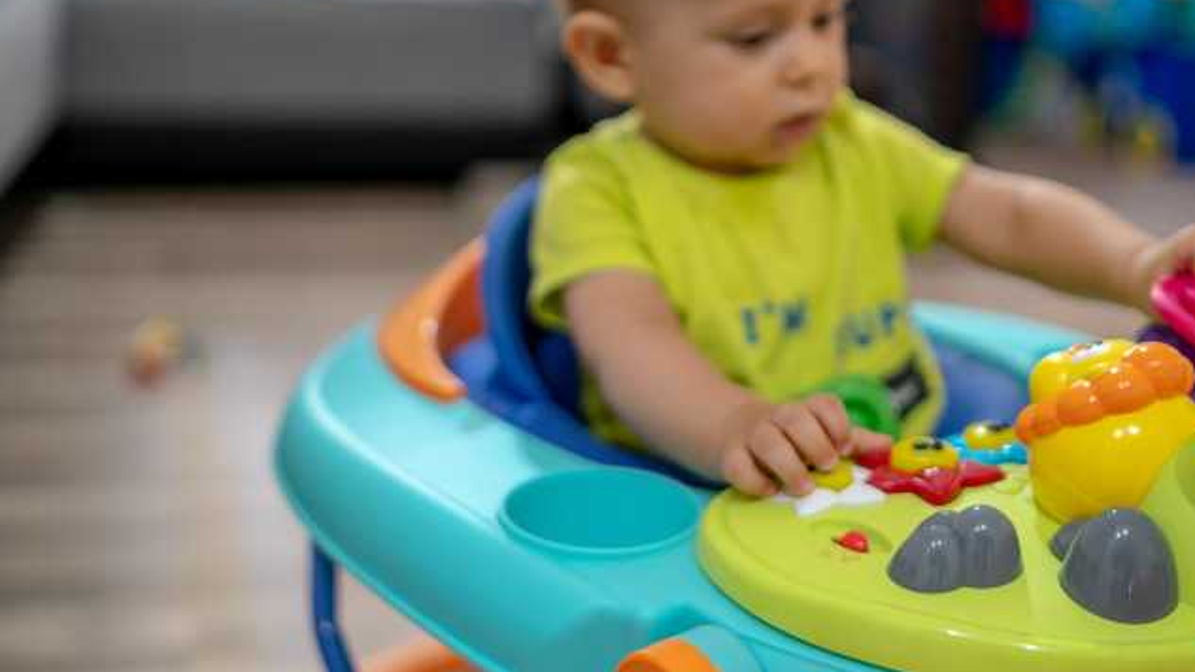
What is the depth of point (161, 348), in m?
1.683
